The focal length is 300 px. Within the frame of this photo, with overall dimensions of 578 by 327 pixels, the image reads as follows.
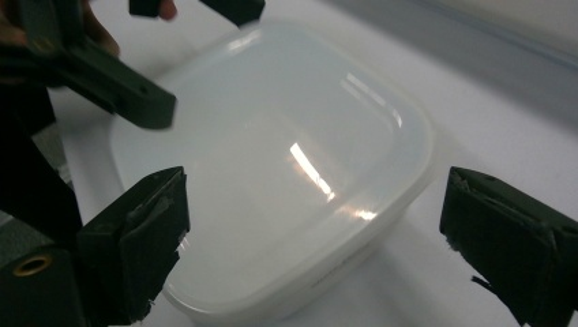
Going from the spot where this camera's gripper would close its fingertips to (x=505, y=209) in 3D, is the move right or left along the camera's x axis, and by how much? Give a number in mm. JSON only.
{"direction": "right", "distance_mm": 41}

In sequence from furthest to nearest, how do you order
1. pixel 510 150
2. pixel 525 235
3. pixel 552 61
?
pixel 552 61, pixel 510 150, pixel 525 235

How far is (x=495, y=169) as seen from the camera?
159mm

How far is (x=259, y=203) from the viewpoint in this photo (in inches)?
7.00

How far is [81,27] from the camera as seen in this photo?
11.4cm

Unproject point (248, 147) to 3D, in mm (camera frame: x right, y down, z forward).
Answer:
(-27, -10, 201)

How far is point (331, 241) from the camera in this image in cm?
15.8

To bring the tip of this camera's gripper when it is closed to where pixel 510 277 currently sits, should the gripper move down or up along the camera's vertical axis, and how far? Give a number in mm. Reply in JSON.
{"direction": "down", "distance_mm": 20}

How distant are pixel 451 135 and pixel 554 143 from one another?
1.96 inches

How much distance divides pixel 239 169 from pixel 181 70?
12.3 centimetres

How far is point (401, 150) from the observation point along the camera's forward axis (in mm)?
176

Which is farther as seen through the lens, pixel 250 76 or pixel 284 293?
pixel 250 76

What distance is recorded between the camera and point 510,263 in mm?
67

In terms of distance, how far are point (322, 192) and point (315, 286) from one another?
0.052 m

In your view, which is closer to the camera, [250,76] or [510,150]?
[510,150]

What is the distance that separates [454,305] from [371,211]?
5.6 cm

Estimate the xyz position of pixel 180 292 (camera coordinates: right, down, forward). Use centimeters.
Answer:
(-5.9, 7.0, 16.0)

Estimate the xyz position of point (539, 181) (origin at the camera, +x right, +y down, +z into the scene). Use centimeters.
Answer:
(12.9, 1.0, 15.1)

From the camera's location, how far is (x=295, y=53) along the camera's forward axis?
0.782ft

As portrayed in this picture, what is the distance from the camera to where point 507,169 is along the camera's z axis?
0.157 metres

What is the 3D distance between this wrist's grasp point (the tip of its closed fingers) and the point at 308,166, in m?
0.072

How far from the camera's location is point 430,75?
20.0 cm

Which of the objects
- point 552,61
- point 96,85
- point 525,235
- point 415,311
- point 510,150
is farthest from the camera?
point 552,61

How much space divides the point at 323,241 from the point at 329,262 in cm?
1.1

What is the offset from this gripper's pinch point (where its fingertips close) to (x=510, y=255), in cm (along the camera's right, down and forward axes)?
(4.2, 1.4, -4.6)

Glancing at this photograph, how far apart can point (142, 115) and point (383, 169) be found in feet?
0.420
